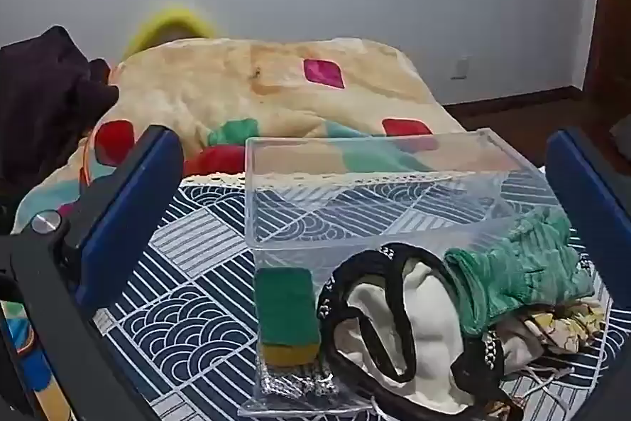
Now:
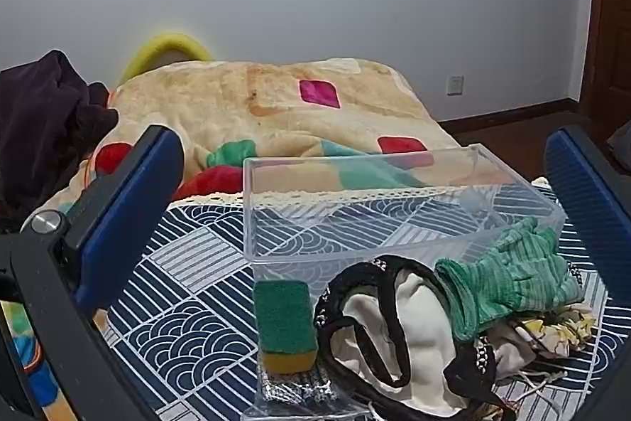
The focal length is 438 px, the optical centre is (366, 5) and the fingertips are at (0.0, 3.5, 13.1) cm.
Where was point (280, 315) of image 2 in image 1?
[282, 304]
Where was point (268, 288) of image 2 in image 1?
[270, 276]
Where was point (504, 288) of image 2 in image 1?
[515, 280]
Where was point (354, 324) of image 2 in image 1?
[359, 316]
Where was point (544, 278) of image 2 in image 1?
[555, 270]
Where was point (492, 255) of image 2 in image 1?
[503, 245]
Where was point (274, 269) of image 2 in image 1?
[276, 255]
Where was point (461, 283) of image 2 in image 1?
[471, 274]
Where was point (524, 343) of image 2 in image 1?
[533, 337]
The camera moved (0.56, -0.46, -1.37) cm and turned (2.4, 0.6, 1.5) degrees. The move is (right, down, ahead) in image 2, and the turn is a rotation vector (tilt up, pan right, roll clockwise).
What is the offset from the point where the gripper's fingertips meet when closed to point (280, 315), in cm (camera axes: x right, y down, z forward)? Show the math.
Same point in image 1: (282, 304)
Lens distortion: too large to triangulate
Depth by eye ≈ 21.1 cm
Right of the camera ≈ -5.1 cm
Down from the camera ≈ 18.5 cm
Offset = (right, down, depth) − fingertips = (-5.1, 18.5, 21.1) − (0.0, 3.5, 13.1) = (-5.1, 15.0, 8.0) cm
Is that point where the fingertips would close? no
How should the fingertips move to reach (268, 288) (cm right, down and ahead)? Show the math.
Same point in image 1: (270, 276)
Lens distortion: too large to triangulate
Depth by eye ≈ 23.2 cm
Right of the camera ≈ -6.2 cm
Down from the camera ≈ 18.0 cm
Offset = (right, down, depth) − fingertips = (-6.2, 18.0, 23.2) − (0.0, 3.5, 13.1) = (-6.2, 14.5, 10.1) cm
Is that point where the fingertips would close? no
